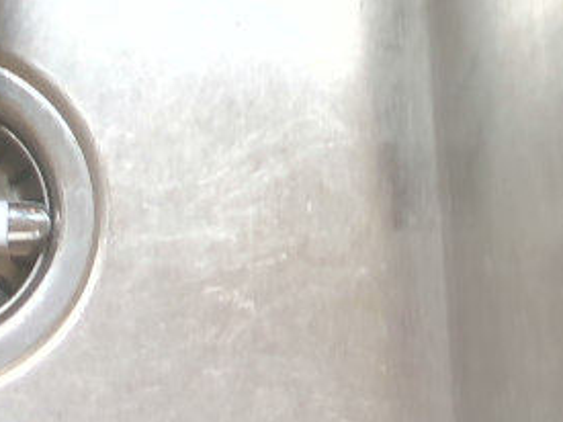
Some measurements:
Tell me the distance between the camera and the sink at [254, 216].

In camera coordinates, the sink at [254, 216] has a depth of 35 centimeters.

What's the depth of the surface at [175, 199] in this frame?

The depth of the surface at [175, 199] is 35 centimeters.

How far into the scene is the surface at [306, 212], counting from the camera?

The image puts the surface at [306, 212] at a depth of 35 centimeters.

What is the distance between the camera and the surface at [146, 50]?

From the viewpoint of this photo, the surface at [146, 50] is 35 centimeters away.

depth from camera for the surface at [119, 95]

From the viewpoint of this photo, the surface at [119, 95] is 35 centimeters away.

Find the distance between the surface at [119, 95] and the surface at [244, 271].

The surface at [119, 95] and the surface at [244, 271] are 6 centimeters apart.

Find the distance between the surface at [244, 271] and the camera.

From the look of it, the surface at [244, 271] is 35 centimeters from the camera.

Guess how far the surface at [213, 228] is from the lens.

The depth of the surface at [213, 228] is 35 centimeters.

